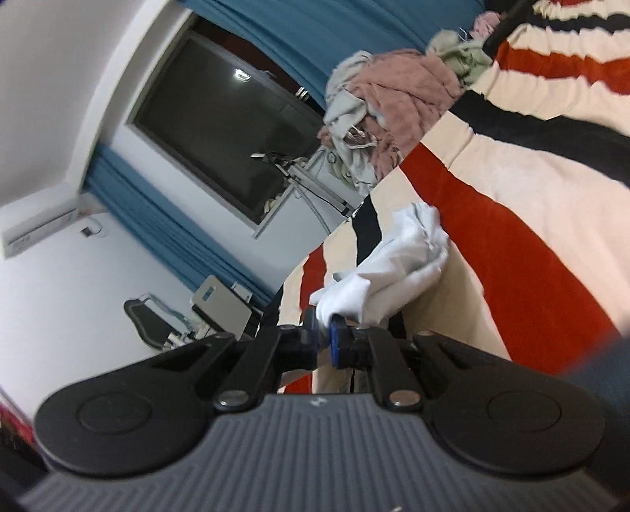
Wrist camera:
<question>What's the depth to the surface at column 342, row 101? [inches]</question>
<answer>48.7 inches</answer>
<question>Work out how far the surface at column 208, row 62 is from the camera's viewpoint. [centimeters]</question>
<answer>169.3 centimeters</answer>
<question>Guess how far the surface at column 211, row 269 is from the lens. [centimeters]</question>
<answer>211.1 centimeters</answer>
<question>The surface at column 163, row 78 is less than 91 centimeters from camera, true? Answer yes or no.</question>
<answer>No</answer>
